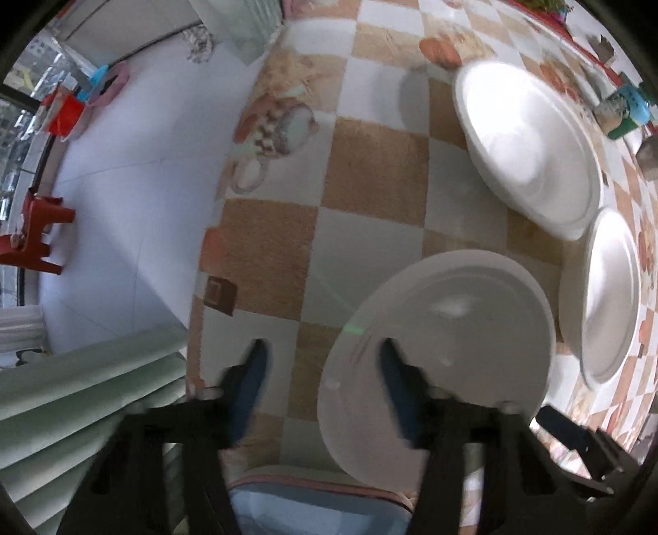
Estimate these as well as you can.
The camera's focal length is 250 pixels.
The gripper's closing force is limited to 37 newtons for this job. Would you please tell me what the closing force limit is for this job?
The closing force limit is 37 newtons.
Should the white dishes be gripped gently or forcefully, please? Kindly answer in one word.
Gently
Depth reading at pixel (453, 226) (mm)?
approximately 140 millimetres
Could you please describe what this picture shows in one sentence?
A dark gripper is positioned over a table with a brown and white checked covering, on which there are several white dishes, with a pale tiled floor and a small red stool off to the side.
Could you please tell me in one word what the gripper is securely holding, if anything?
Nothing
From where this photo was taken, how far away is the flat white foam plate seen at (452, 329) (mm)?
approximately 135 millimetres
